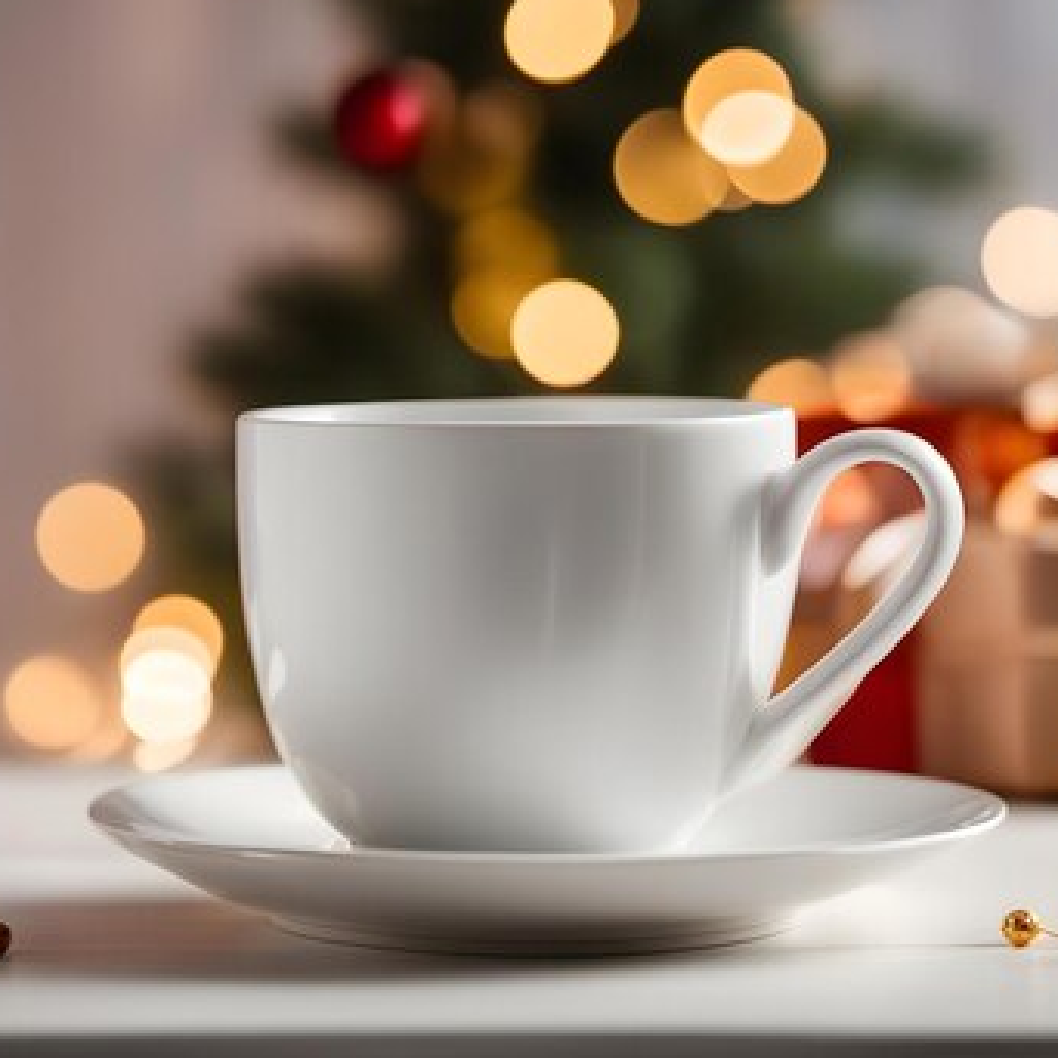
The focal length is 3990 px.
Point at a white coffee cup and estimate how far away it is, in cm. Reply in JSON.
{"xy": [549, 607], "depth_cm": 65.6}
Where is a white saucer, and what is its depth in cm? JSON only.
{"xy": [542, 892], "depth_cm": 63.4}
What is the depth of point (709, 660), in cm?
66.8
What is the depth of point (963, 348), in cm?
91.0
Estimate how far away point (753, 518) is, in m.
0.671
